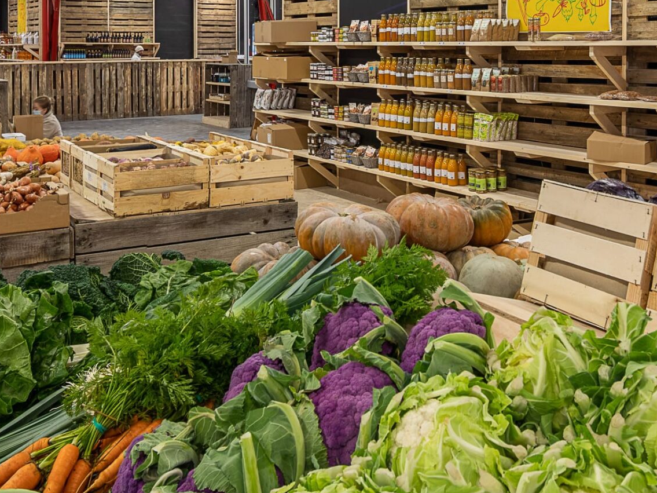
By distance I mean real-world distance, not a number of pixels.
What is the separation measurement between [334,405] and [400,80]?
23.5 ft

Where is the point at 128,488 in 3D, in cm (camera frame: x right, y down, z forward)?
(-34, 42, 153)

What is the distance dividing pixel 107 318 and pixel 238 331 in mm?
1130

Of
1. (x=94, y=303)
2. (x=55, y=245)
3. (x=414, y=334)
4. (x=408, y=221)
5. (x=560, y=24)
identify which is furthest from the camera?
(x=560, y=24)

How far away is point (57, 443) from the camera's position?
205cm

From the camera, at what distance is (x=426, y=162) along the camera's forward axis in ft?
26.2

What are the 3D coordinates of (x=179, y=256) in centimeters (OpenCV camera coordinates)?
(-53, 4, 323)

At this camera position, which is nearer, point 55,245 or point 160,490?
point 160,490

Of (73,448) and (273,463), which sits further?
(73,448)

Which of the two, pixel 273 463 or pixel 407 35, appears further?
pixel 407 35

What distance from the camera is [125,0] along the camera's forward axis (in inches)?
1024

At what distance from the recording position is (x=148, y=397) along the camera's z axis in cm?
189

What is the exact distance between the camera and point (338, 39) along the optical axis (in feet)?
31.2

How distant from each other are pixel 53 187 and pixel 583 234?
339cm

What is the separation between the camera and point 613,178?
594 centimetres

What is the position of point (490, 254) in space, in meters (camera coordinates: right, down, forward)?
(0.66, 0.03, 3.47)

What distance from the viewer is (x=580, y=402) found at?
1.35 meters

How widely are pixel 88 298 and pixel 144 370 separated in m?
1.30

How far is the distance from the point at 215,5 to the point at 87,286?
80.1ft

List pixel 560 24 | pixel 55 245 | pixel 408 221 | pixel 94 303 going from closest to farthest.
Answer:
pixel 94 303
pixel 408 221
pixel 55 245
pixel 560 24

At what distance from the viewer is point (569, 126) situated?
702 cm

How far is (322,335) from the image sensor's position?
186 centimetres

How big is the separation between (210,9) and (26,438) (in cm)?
2533
